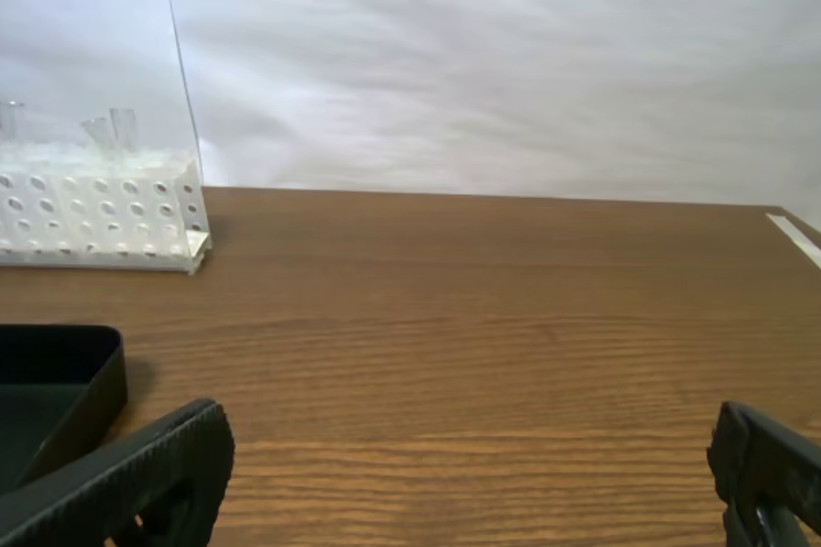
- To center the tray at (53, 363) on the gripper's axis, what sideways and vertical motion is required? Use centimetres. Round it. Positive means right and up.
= [-26, -12]
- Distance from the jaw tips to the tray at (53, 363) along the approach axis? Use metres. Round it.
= 0.17
